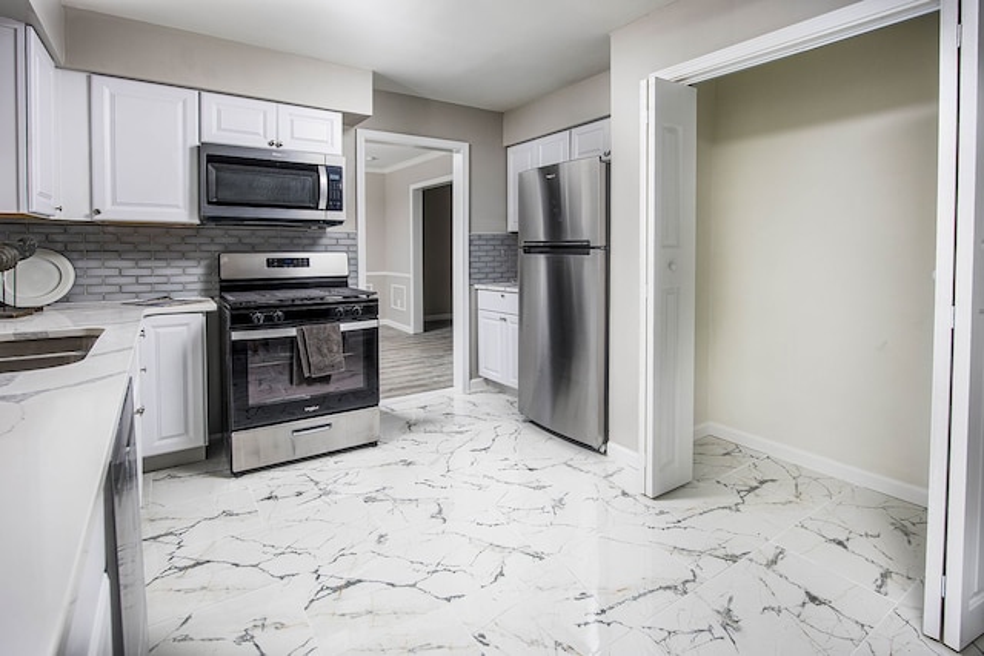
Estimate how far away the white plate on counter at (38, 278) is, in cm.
300.8
